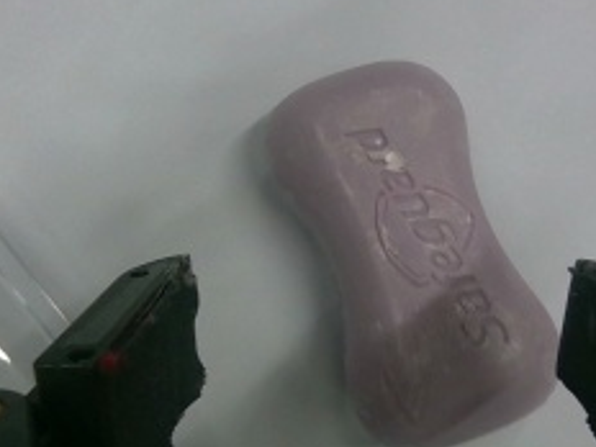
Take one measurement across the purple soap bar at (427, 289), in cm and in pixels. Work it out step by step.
Actual size ≈ 9.0 cm
Opposite edges: (354, 71), (477, 436)
Apparent size = √((477 − 354)² + (436 − 71)²) = 385 px
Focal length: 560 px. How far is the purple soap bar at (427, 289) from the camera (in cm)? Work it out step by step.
Distance = focal length × actual size ÷ apparent size = 560 × 9.0 ÷ 385 = 13.1 cm
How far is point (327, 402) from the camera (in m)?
0.146
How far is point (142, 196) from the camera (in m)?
0.152
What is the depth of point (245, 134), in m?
0.157
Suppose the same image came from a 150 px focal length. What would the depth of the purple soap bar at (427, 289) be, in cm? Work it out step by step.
Distance = focal length × actual size ÷ apparent size = 150 × 9.0 ÷ 385 = 3.5 cm
